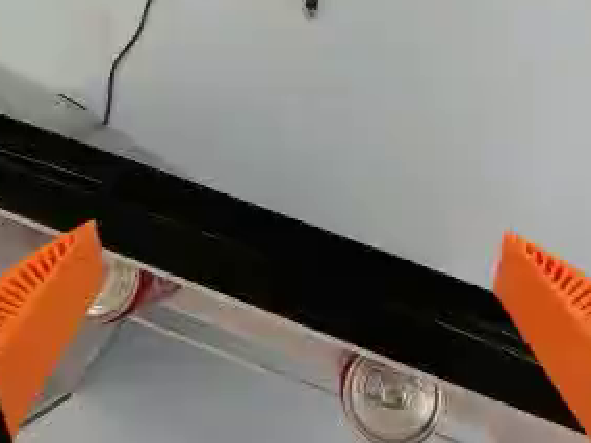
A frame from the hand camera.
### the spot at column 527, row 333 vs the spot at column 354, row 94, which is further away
the spot at column 354, row 94

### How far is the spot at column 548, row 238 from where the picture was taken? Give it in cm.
about 101.4 centimeters

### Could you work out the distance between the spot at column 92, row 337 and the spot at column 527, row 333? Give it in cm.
about 87.5 centimeters

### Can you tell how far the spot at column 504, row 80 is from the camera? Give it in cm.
about 102.4 centimeters

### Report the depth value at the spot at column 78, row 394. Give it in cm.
about 99.4 centimeters

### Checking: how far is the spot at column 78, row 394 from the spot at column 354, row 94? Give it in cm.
about 78.5 centimeters

